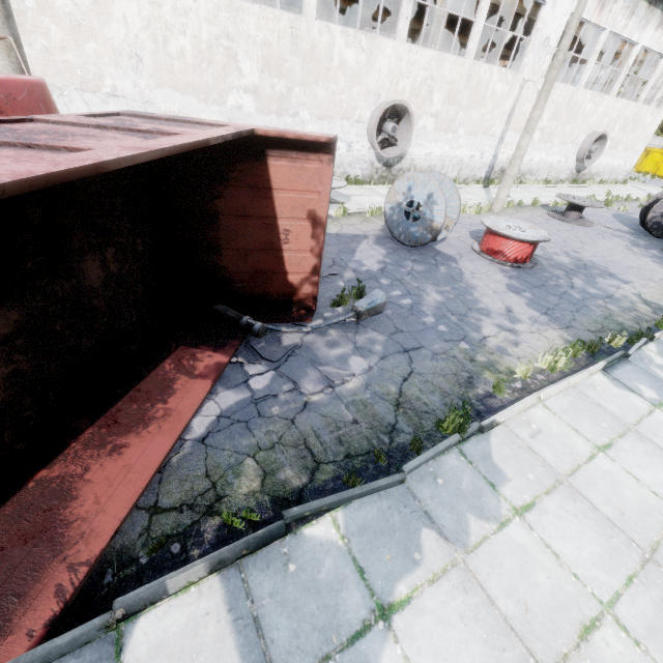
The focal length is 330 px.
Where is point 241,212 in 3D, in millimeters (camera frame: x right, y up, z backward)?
(-1382, 1830, -5113)

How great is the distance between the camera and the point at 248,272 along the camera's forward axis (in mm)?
5746

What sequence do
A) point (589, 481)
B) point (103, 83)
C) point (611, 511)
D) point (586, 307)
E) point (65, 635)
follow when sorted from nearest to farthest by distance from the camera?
point (65, 635) < point (611, 511) < point (589, 481) < point (586, 307) < point (103, 83)

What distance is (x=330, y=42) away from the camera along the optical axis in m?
12.1

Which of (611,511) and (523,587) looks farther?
(611,511)

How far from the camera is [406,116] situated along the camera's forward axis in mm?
14883

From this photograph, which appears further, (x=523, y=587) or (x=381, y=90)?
(x=381, y=90)

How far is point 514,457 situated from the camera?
454 cm

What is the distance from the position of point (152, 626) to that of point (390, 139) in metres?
17.6

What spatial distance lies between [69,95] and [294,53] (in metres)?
7.28

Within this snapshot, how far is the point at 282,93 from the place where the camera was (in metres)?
12.2

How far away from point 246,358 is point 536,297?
756 cm

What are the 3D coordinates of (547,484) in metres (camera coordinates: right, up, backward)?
(2.78, -1.97, -4.27)

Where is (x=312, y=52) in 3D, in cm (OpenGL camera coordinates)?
(-69, 1007, -1196)

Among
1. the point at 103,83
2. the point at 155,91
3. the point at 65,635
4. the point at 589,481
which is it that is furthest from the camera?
the point at 155,91

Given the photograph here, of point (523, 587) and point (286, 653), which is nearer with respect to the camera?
point (286, 653)

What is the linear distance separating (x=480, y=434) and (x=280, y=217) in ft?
14.7

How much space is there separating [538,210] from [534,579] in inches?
700

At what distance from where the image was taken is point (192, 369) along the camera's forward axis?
488 cm

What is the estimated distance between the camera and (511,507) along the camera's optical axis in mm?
3959

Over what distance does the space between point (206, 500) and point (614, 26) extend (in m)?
29.1

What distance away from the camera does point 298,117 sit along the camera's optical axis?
12992 mm

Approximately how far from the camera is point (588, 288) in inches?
376
